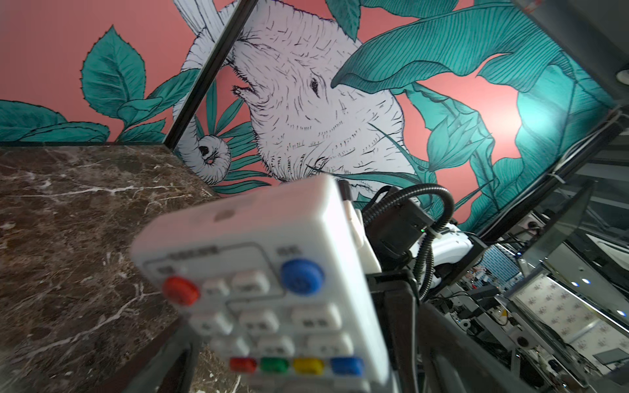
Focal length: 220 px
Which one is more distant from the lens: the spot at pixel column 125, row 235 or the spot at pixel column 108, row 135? the spot at pixel column 108, row 135
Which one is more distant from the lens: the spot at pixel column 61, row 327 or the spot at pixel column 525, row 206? the spot at pixel column 525, row 206
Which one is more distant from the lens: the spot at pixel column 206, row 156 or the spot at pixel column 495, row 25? the spot at pixel column 206, row 156
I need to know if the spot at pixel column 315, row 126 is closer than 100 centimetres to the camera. yep
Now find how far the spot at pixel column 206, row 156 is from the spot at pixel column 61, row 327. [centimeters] 61.4 centimetres
